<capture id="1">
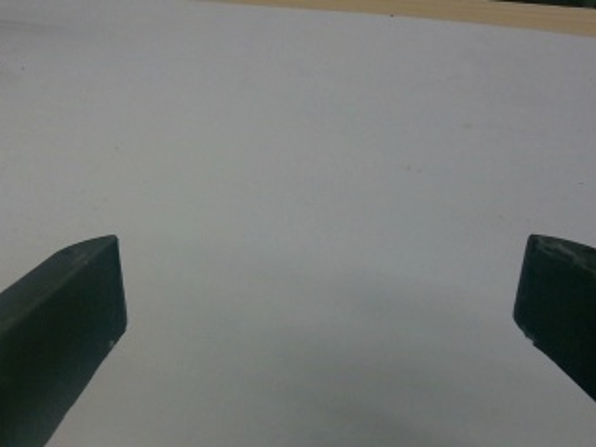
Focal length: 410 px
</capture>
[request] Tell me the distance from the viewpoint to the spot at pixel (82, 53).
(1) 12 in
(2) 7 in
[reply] (1)
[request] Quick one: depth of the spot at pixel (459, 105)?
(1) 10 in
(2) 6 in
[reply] (1)
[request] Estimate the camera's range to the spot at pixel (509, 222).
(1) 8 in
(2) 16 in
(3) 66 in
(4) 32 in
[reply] (1)
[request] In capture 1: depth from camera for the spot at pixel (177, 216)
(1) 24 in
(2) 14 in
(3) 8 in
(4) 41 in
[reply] (3)
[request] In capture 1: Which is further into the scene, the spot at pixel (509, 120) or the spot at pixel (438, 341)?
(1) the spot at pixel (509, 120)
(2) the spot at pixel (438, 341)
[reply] (1)
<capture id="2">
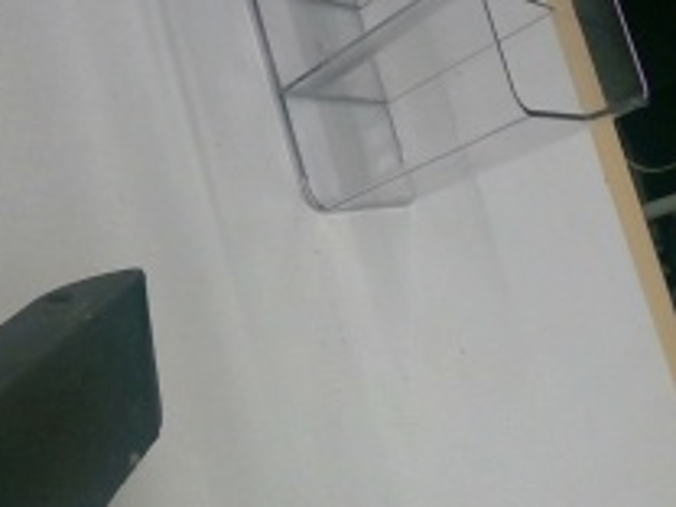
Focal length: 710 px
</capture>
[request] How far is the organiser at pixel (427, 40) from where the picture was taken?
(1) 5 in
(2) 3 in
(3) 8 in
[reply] (3)
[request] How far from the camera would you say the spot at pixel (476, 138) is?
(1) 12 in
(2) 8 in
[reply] (2)
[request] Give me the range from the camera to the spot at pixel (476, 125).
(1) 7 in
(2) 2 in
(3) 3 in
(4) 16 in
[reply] (1)
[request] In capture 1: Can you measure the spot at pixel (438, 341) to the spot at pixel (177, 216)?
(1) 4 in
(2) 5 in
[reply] (2)
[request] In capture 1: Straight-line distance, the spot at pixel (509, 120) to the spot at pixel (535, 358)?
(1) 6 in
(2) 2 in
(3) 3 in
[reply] (1)
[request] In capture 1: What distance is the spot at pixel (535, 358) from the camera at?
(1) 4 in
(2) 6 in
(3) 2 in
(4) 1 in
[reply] (2)
